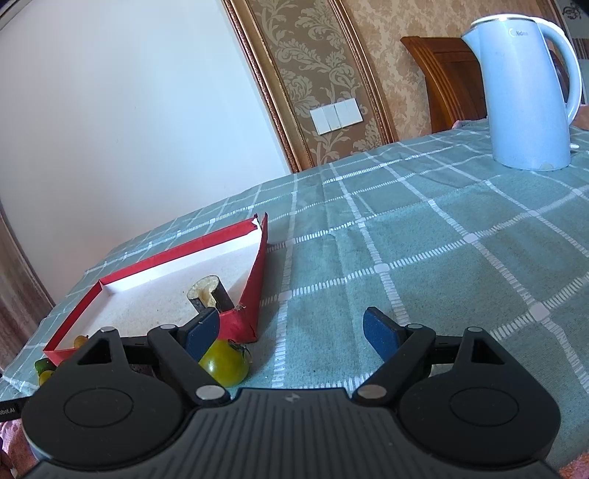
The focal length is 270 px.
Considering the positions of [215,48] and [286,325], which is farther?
[215,48]

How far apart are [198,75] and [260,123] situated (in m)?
0.29

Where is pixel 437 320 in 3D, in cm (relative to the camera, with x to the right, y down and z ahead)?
(9.5, 4.8, 15.9)

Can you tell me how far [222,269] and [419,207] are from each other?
248mm

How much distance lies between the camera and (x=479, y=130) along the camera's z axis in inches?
20.03

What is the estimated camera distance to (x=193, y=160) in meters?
0.88

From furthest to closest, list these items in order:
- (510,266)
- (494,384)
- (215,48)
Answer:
(215,48) → (510,266) → (494,384)

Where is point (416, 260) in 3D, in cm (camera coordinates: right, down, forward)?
(10.7, 1.2, 22.1)

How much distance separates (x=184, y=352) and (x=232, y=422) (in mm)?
35

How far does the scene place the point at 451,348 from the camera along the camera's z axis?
0.264 feet

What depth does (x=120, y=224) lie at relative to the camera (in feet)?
2.92

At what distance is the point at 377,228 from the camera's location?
291 mm

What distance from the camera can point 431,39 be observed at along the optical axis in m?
0.80

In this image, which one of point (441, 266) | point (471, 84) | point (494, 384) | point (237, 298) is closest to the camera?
point (494, 384)

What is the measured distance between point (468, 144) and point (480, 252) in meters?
0.38

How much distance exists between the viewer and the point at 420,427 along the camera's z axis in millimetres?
42

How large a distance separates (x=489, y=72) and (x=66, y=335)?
0.72 metres

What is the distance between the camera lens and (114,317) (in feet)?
1.05

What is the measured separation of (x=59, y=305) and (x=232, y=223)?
0.51m

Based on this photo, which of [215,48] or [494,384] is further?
[215,48]

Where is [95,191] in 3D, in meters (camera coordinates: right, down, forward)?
(-0.738, -0.204, 0.824)

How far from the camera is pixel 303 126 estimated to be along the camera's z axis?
2.750 feet

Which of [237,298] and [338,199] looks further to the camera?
[338,199]
